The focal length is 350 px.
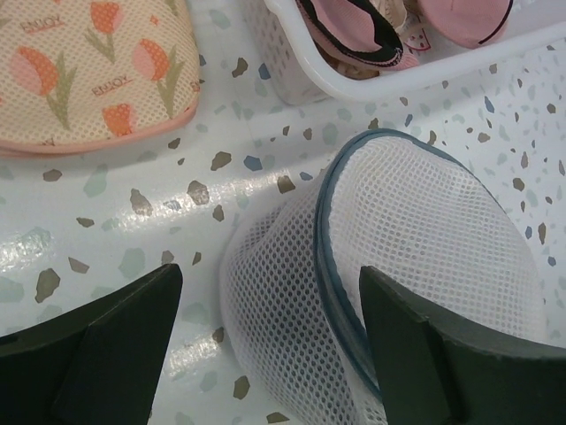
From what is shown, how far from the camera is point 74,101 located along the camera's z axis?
7.81 inches

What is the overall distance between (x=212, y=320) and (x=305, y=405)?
0.093m

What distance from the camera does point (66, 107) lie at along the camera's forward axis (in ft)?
0.642

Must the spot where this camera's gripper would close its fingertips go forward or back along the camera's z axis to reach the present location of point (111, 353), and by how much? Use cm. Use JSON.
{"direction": "back", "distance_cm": 6.0}

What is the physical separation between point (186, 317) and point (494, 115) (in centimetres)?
40.1

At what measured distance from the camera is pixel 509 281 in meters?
0.204

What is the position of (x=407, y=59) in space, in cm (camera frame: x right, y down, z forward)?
(7.7, -10.1, 22.3)

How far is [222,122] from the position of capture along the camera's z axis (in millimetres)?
268

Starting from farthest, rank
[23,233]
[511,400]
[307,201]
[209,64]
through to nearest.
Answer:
1. [209,64]
2. [23,233]
3. [307,201]
4. [511,400]

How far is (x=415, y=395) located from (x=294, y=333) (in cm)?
10.0

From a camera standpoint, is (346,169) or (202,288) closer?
(346,169)

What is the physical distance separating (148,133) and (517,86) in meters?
0.446

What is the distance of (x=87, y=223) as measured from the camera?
8.77 inches

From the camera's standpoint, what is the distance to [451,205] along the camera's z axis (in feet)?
0.690

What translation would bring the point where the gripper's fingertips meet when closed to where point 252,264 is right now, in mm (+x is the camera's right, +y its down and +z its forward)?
(-14, 5, 59)

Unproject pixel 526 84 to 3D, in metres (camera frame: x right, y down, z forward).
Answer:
(0.303, -0.167, 0.434)

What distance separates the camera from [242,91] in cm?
27.8

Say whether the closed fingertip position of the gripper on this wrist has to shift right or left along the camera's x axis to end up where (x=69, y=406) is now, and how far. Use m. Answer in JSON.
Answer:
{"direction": "left", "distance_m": 0.037}

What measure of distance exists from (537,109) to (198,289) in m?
0.469

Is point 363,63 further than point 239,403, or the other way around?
point 239,403

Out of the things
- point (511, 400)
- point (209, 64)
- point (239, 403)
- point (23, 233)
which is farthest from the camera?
point (209, 64)

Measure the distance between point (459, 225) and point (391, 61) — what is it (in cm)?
10.9

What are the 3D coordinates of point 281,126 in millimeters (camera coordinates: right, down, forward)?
(-6, -74, 288)

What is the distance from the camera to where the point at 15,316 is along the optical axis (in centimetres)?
20.2

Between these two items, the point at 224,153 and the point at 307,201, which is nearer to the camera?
the point at 307,201

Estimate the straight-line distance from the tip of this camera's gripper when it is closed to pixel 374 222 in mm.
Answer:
68

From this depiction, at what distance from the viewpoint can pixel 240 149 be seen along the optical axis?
27.1 centimetres
